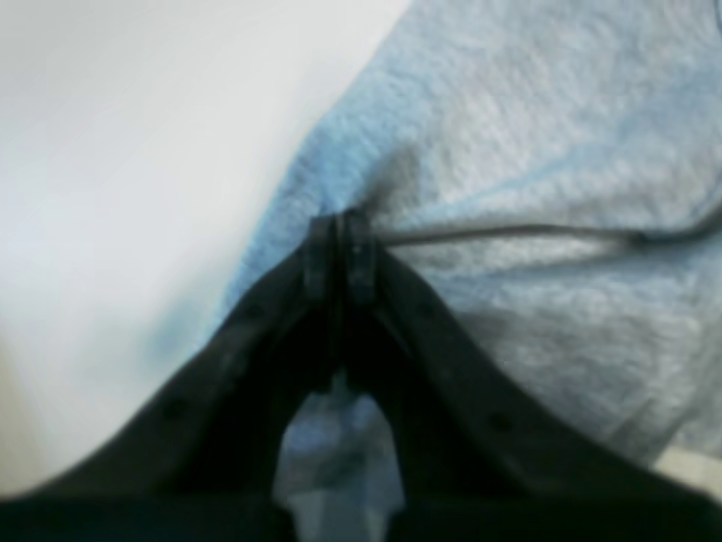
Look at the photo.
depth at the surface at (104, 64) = 14.6 centimetres
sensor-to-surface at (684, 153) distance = 11.9 centimetres
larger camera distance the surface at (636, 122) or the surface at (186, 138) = the surface at (186, 138)
